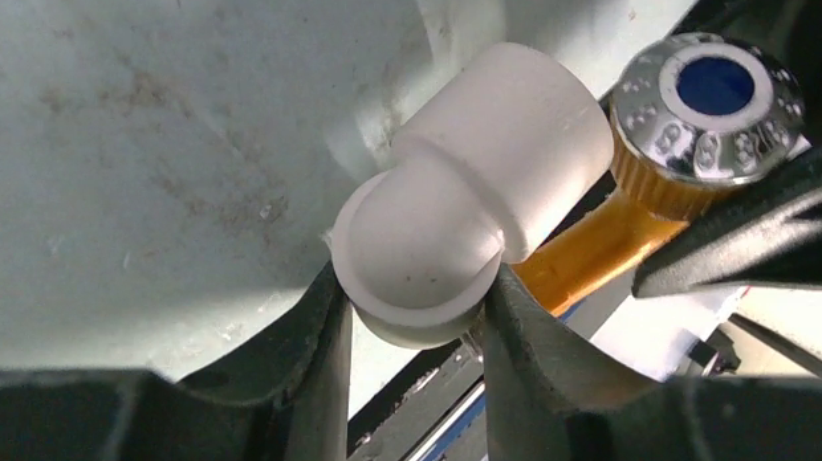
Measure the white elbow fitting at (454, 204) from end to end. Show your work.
Actual size ≈ 6.0 cm
Opposite edges: (359, 313), (570, 73)
Size in pixels = sqrt((570 - 359)^2 + (313 - 73)^2) = 320 px
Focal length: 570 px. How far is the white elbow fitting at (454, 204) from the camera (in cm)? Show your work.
Depth = focal length * actual size / size in pixels = 570 * 6.0 / 320 = 10.7 cm
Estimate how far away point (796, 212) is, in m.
0.12
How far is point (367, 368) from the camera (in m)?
0.19
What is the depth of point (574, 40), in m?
0.17
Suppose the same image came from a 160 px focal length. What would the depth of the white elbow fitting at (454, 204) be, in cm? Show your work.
Depth = focal length * actual size / size in pixels = 160 * 6.0 / 320 = 3.0 cm
